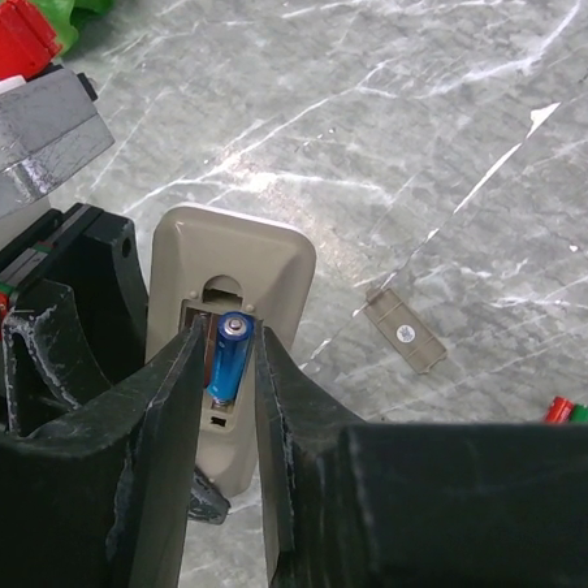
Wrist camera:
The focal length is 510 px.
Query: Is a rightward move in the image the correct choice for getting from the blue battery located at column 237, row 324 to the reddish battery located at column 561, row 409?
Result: Yes.
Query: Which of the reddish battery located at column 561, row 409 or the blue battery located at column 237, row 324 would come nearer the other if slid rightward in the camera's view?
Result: The blue battery.
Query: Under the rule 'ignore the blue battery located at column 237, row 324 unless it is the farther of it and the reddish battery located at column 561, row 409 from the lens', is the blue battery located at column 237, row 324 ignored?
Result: Yes.
